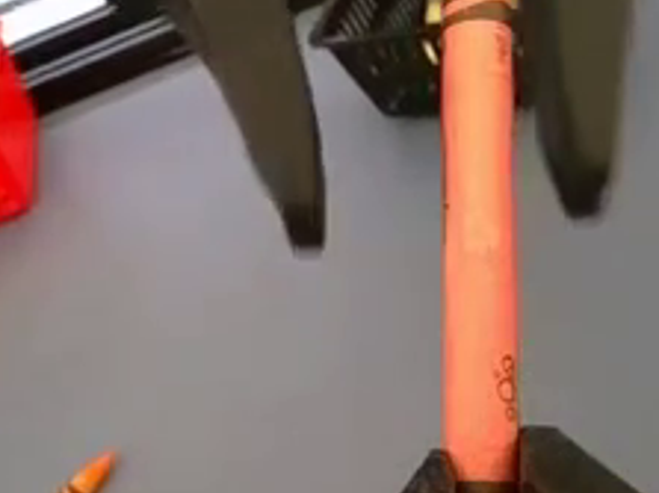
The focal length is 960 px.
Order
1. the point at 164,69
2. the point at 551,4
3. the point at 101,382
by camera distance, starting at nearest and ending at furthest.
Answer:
the point at 551,4 → the point at 101,382 → the point at 164,69

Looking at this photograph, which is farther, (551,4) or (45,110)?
(45,110)

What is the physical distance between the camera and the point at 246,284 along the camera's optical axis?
386 millimetres

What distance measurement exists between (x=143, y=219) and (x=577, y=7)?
1.152ft

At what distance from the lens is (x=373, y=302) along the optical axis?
352 mm

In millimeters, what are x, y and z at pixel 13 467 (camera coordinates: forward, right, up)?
(357, -119, -84)

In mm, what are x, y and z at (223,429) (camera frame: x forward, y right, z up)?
(333, -37, -64)

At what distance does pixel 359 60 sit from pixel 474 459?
324 mm

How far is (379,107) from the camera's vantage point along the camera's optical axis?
0.426 meters

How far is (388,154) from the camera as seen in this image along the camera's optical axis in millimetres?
414

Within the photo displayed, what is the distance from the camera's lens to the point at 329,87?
18.47 inches

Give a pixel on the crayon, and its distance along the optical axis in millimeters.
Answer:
(477, 216), 105 millimeters

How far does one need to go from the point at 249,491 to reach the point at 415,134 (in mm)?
180

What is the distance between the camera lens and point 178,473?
326mm

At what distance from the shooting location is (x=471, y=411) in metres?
0.100

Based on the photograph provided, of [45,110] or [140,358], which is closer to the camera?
[140,358]

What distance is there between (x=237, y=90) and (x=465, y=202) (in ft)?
0.100

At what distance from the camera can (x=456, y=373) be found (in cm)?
10.2
